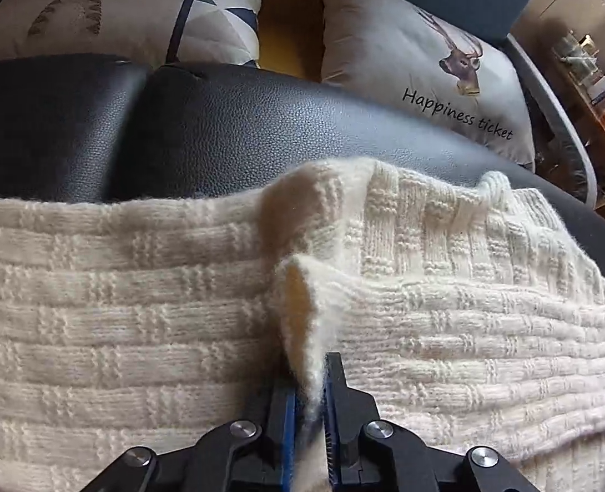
How far into the scene is the spot at pixel x=483, y=404, counting from the camera? Reply in plain English.
In this image, the depth of the spot at pixel x=483, y=404 is roughly 0.141 m.
How far into the scene is the spot at pixel x=122, y=255, counting from the camera? Reply in plain English.
In this image, the depth of the spot at pixel x=122, y=255 is roughly 0.130 m.
How far into the scene is the spot at pixel x=236, y=125, counting from the camera? Reply in plain English.
In this image, the depth of the spot at pixel x=236, y=125 is roughly 0.191 m.
How far into the scene is the spot at pixel x=222, y=126, counting from the camera? Reply in plain English.
In this image, the depth of the spot at pixel x=222, y=126 is roughly 0.188 m.
How far into the scene is the spot at pixel x=513, y=87, counting from the camera? Reply in plain English.
In this image, the depth of the spot at pixel x=513, y=87 is roughly 0.579 m.
How far into the scene is the spot at pixel x=508, y=238, counting from the camera? Reply in plain English.
In this image, the depth of the spot at pixel x=508, y=238 is roughly 0.206 m.
Depth to the spot at pixel x=413, y=207, please. Reply in plain English.
The spot at pixel x=413, y=207 appears at a camera distance of 0.176 m.
